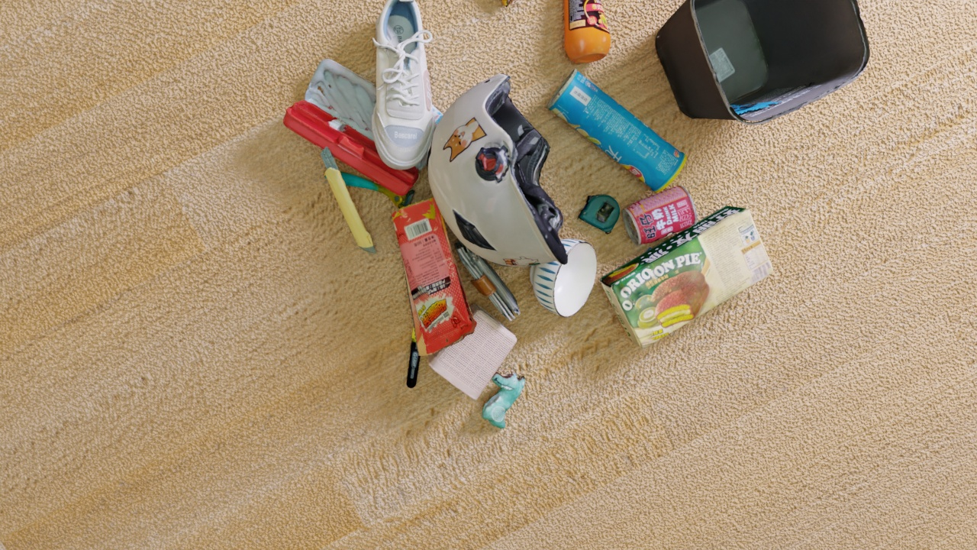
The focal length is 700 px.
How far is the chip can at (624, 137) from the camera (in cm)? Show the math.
Opposite edges: (560, 87), (675, 177)
Real size parallel to the image plane ≈ 21.5 cm
Apparent size = √((675 − 560)² + (177 − 87)²) = 146 px
Distance = focal length × real size / apparent size = 700 × 21.5 / 146 = 103.1 cm
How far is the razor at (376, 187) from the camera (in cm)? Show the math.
Opposite edges: (340, 176), (413, 196)
Real size parallel to the image plane ≈ 11.2 cm
Apparent size = √((413 − 340)² + (196 − 176)²) = 76 px
Distance = focal length × real size / apparent size = 700 × 11.2 / 76 = 103.2 cm
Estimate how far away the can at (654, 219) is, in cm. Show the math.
Opposite edges: (626, 229), (693, 202)
Real size parallel to the image plane ≈ 10.8 cm
Apparent size = √((693 − 626)² + (229 − 202)²) = 72 px
Distance = focal length × real size / apparent size = 700 × 10.8 / 72 = 105.0 cm
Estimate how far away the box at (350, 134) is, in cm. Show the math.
Opposite edges: (292, 105), (415, 182)
Real size parallel to the image plane ≈ 20.4 cm
Apparent size = √((415 − 292)² + (182 − 105)²) = 145 px
Distance = focal length × real size / apparent size = 700 × 20.4 / 145 = 98.5 cm
